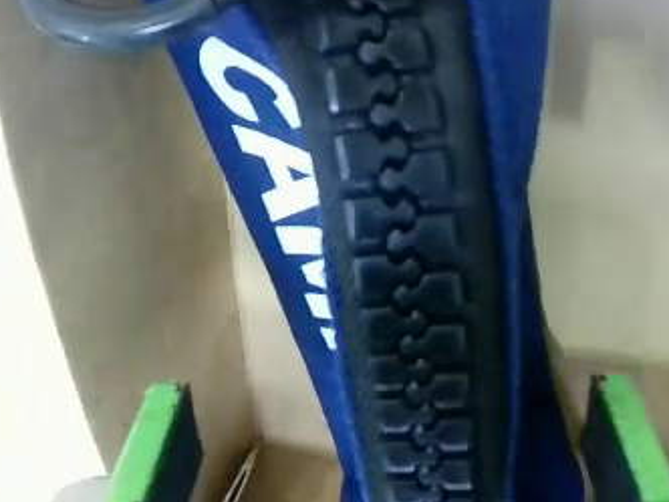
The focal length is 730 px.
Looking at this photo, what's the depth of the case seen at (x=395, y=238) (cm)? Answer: Approx. 10.1 centimeters
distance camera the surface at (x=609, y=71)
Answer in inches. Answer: Approx. 6.7 inches
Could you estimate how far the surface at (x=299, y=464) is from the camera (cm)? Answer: Approx. 27.0 centimeters
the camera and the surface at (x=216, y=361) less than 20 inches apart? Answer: Yes
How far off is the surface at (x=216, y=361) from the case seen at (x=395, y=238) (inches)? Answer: Approx. 5.9 inches
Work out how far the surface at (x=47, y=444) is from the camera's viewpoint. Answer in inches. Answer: Approx. 7.5 inches
